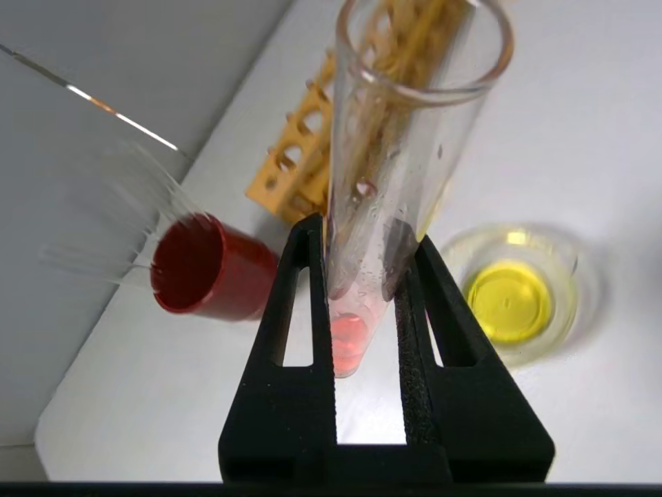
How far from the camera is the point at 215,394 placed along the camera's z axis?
0.409 m

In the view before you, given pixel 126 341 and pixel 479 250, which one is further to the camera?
pixel 126 341

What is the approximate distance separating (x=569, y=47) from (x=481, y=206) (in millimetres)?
136

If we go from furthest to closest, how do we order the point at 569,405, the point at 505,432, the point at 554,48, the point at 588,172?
the point at 554,48 > the point at 588,172 > the point at 569,405 > the point at 505,432

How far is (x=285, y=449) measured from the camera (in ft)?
0.222

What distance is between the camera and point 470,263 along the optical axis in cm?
32.9

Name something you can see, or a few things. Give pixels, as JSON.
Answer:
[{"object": "tube", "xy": [389, 172]}]

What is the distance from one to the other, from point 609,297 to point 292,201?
22.4 centimetres

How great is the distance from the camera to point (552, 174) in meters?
0.321

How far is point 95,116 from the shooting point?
1.362 feet

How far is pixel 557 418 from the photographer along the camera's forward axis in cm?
28.2

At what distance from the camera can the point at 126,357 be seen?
1.576ft

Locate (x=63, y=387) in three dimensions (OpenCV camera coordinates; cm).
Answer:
(-32.1, 16.7, 52.1)

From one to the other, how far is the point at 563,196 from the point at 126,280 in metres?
0.456

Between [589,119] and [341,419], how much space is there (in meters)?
0.286

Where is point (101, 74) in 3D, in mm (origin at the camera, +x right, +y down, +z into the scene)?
(-212, -160, 400)

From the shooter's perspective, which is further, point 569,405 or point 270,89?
point 270,89

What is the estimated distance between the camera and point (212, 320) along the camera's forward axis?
1.424ft
